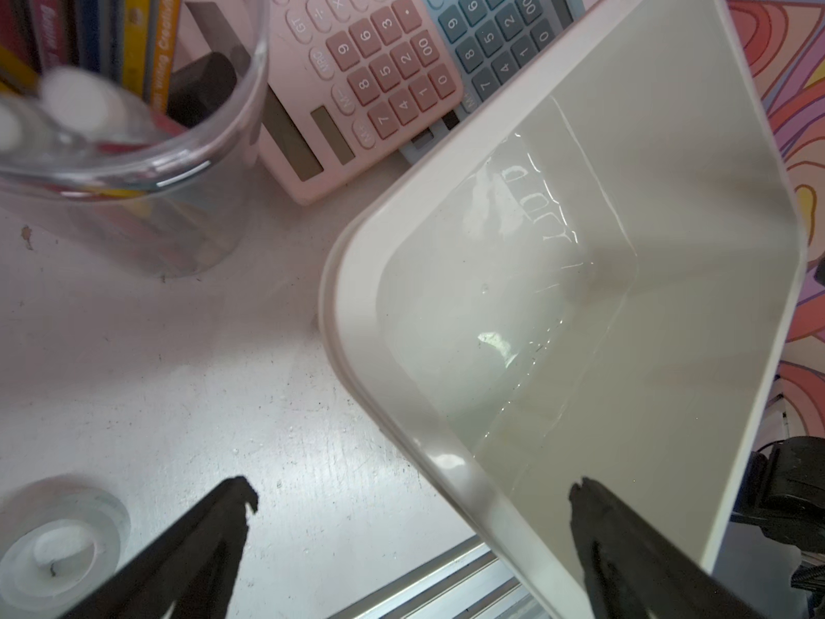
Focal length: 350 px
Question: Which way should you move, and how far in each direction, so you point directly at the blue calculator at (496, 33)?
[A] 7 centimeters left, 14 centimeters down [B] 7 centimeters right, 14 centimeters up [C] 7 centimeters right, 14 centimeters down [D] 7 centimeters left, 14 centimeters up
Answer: [B] 7 centimeters right, 14 centimeters up

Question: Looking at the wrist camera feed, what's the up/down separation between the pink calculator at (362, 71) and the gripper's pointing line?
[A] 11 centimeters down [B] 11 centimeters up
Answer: [B] 11 centimeters up

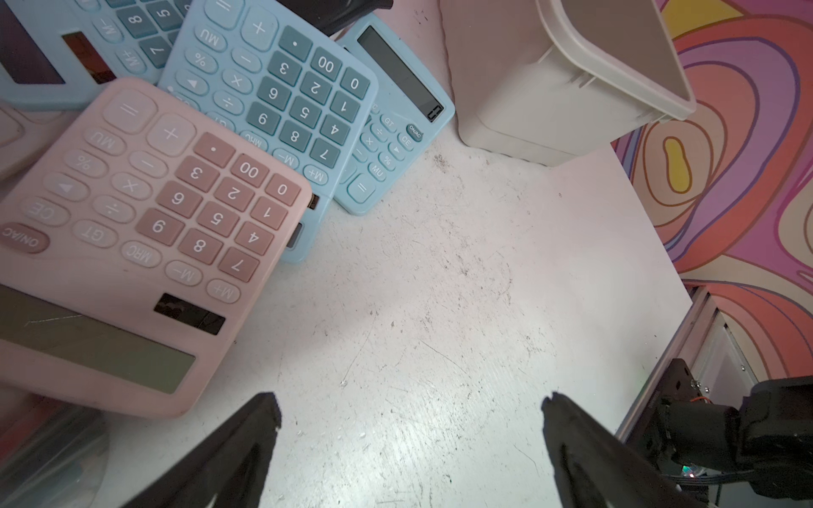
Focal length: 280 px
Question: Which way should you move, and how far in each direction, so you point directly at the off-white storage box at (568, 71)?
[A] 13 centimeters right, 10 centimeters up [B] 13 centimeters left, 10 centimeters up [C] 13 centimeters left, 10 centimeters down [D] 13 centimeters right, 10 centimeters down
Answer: [A] 13 centimeters right, 10 centimeters up

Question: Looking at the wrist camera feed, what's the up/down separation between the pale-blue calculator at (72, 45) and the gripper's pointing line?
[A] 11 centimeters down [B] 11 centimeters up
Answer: [B] 11 centimeters up

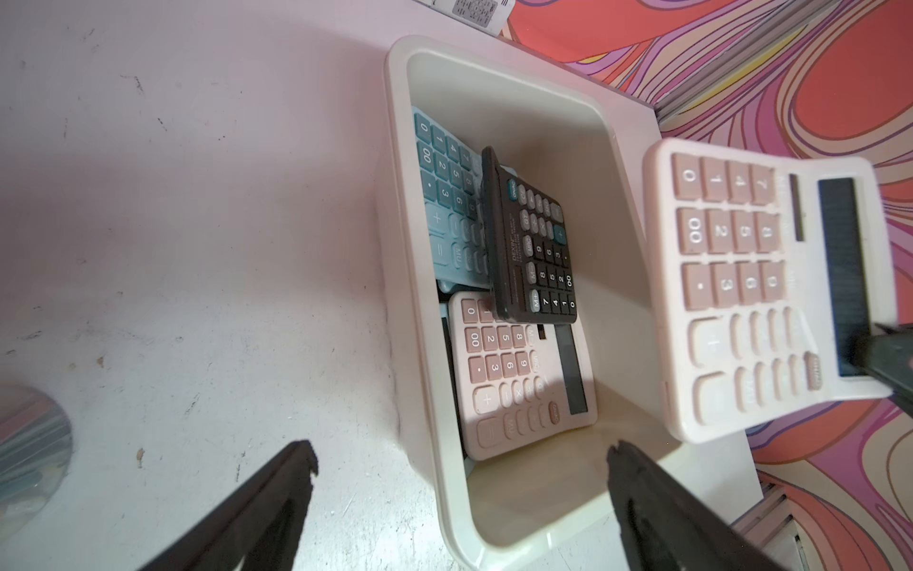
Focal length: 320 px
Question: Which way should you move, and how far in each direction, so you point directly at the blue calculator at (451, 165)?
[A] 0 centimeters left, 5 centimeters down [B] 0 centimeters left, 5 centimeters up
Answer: [B] 0 centimeters left, 5 centimeters up

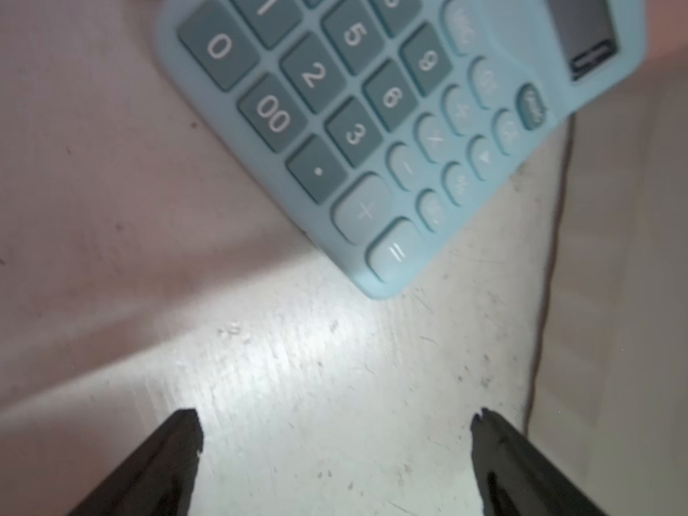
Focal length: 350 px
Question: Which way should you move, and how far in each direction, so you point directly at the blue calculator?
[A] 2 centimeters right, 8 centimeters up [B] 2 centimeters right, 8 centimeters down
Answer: [A] 2 centimeters right, 8 centimeters up

